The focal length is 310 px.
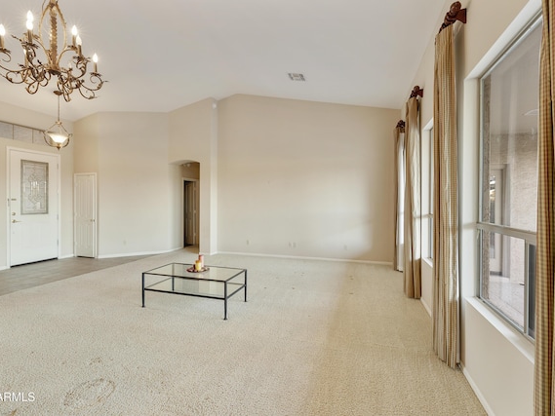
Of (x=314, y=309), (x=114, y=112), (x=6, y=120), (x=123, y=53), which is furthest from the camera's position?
(x=114, y=112)

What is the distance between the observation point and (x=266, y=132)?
720cm

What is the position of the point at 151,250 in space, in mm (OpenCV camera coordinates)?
(-3082, 1052, 7519)

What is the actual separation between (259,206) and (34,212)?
4.71 meters

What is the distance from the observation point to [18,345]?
2.77 m

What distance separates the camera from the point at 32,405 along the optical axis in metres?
1.96

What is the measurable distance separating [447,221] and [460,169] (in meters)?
0.42

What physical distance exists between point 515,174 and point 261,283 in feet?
12.4

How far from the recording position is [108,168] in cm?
701

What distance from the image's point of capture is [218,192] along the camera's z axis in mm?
7619

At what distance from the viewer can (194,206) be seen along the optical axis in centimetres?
932

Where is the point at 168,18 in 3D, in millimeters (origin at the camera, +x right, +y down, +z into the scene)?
(-1403, -2444, 3944)

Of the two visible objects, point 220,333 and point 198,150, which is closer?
point 220,333

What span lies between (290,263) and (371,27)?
14.7 ft

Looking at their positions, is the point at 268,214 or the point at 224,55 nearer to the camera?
the point at 224,55

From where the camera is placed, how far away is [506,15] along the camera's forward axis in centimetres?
168

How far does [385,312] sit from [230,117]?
5.65 m

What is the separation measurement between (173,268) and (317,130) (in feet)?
14.4

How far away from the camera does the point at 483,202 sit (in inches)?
92.7

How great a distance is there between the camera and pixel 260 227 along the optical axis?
24.0 feet

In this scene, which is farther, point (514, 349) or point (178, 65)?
point (178, 65)

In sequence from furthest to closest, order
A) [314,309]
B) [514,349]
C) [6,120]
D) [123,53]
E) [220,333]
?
[6,120], [123,53], [314,309], [220,333], [514,349]

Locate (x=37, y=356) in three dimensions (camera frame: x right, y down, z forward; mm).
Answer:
(-2021, 1249, 2583)
